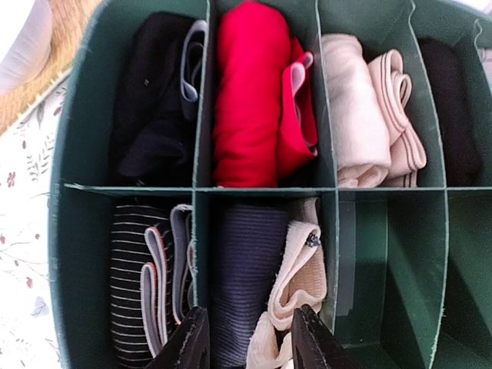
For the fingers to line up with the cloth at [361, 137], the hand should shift 5.4 centimeters right.
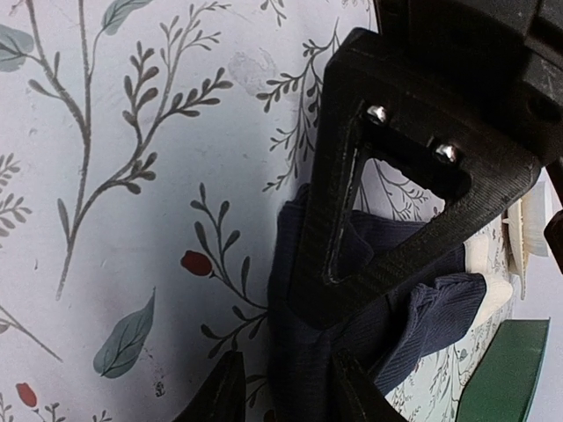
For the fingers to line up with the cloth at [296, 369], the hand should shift 0.3 centimeters right.
